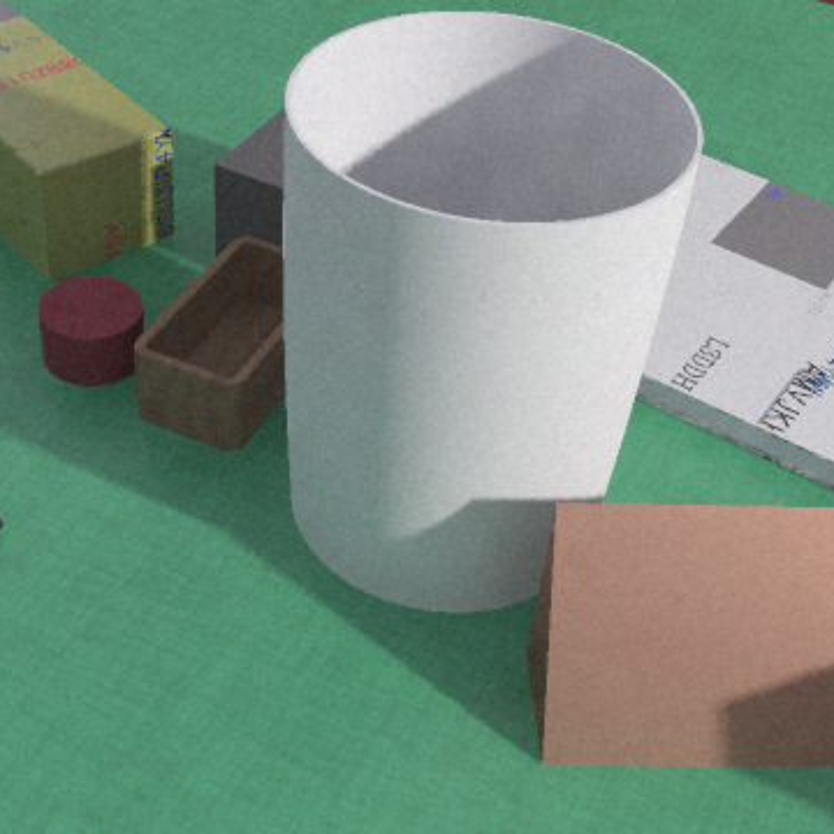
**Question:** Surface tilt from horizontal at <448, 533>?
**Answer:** 87°

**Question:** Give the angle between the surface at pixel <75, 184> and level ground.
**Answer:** 90°

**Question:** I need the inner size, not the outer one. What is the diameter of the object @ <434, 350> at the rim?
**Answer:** 9.3 centimetres

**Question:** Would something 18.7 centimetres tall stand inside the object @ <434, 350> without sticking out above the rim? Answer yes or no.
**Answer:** No

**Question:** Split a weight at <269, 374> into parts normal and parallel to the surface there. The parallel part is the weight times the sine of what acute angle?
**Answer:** 89°

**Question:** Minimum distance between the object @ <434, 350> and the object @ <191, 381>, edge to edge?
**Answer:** 1.5 centimetres

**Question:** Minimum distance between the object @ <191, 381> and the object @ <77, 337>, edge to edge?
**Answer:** 0.9 centimetres

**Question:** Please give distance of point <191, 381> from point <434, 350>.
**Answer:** 11.2 centimetres

